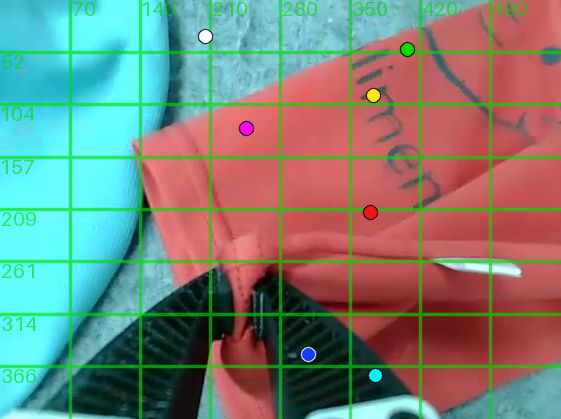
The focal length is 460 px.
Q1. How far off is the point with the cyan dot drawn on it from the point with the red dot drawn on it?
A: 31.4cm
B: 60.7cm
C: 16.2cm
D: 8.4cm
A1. D

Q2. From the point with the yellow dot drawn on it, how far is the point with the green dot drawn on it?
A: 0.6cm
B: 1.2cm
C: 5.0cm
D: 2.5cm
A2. D

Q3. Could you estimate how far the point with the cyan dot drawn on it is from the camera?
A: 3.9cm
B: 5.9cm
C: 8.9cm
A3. C

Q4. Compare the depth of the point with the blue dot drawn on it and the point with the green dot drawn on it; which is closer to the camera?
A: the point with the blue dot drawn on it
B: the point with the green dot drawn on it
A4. A

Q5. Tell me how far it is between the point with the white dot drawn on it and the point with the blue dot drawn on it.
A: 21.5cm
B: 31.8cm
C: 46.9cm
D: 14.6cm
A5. D

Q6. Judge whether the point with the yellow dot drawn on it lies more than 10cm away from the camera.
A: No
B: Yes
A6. B

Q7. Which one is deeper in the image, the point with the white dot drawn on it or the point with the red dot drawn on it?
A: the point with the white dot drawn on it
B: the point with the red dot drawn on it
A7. A

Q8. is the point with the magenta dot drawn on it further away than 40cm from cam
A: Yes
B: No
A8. B

